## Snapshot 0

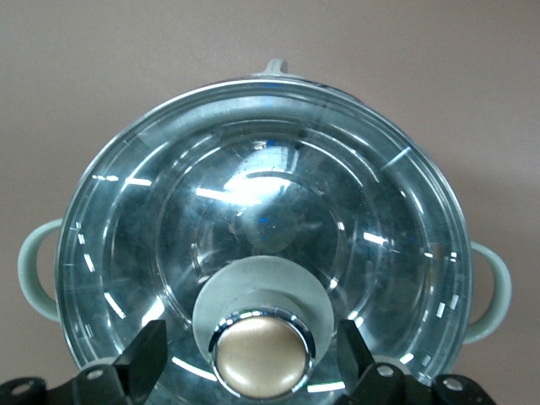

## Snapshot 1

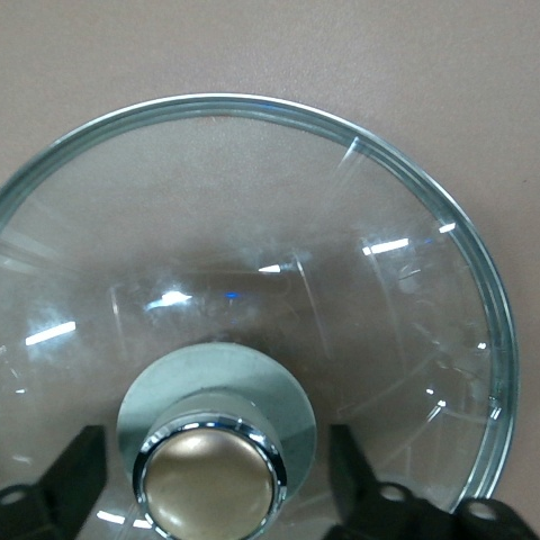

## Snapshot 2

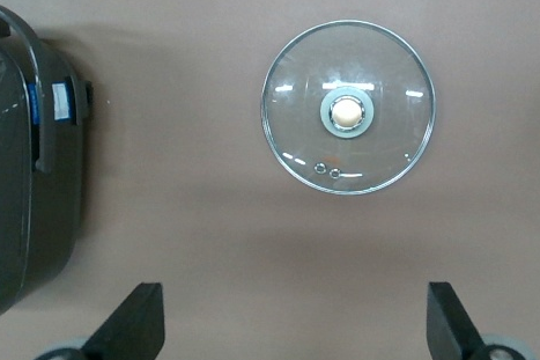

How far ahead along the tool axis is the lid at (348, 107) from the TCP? Approximately 42.2cm
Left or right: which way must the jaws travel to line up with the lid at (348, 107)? Right
